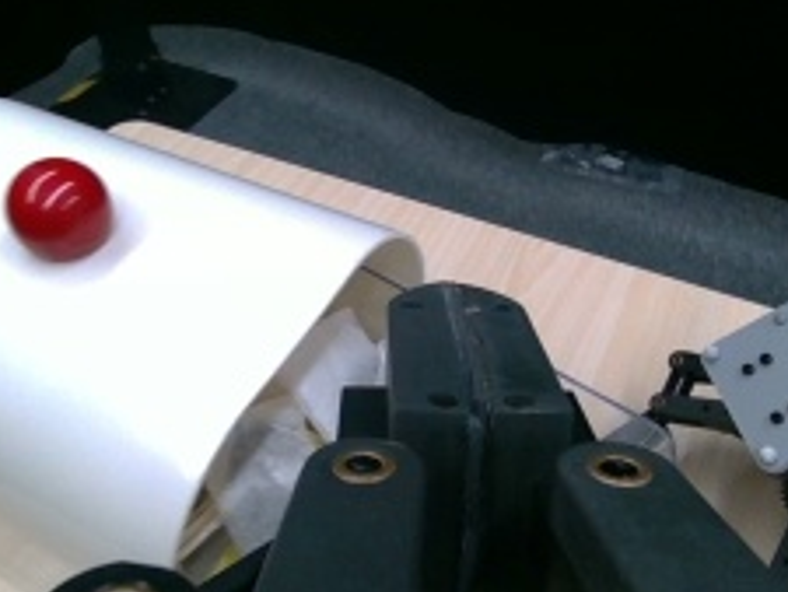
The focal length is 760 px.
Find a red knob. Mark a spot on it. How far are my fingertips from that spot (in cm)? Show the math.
Where the fingertips would meet: at (450, 362), depth ~ 11.4 cm
Red knob: at (61, 208), depth ~ 18.8 cm
Ahead = object depth - fingertip depth = 18.8 - 11.4 = 7.4 cm
Right of the fingertips ~ -9.0 cm
Down from the fingertips ~ -3.3 cm
Total distance = sqrt(ahead**2 + right**2 + down**2) = sqrt(7.4**2 + (-9.0)**2 + (-3.3)**2) = 12.1 cm
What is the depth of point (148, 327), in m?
0.184
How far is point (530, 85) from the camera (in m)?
1.453
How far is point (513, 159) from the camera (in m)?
1.521
